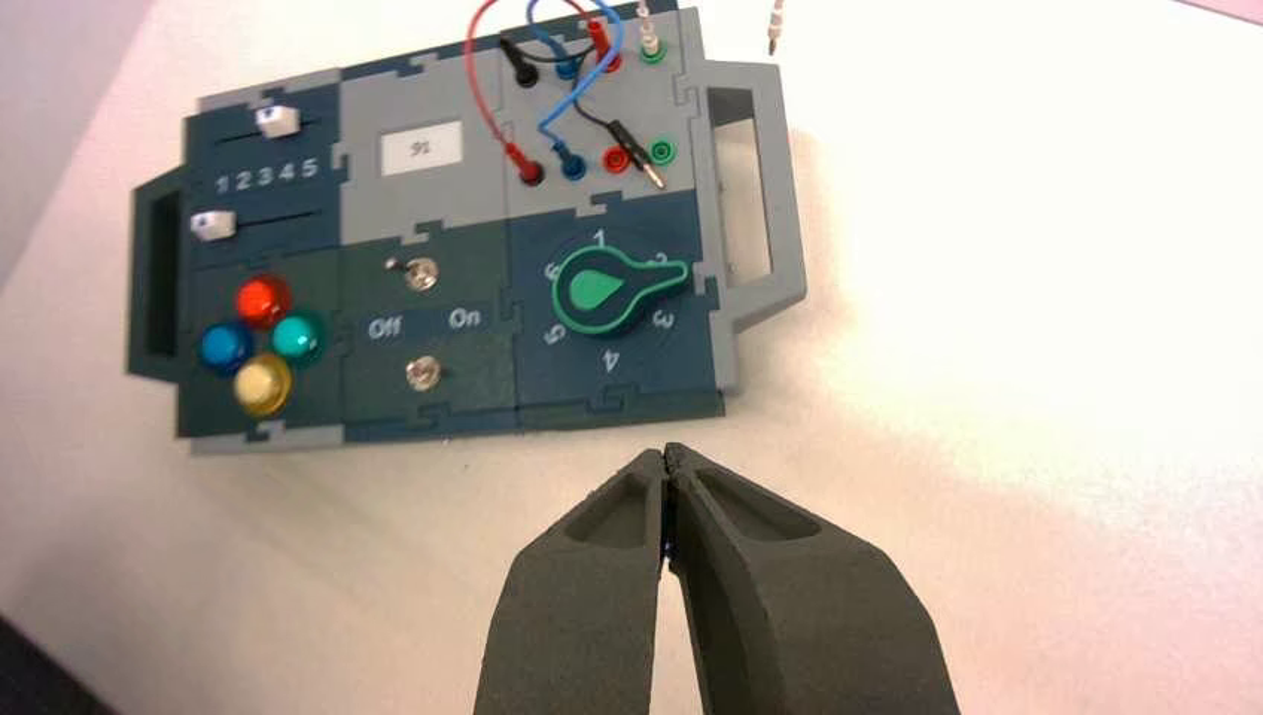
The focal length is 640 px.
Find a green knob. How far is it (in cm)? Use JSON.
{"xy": [606, 286], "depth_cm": 29.4}
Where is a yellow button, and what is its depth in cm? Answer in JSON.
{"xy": [265, 380], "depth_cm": 34.2}
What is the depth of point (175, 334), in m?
0.385
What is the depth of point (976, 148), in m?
0.370
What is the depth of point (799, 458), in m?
0.370
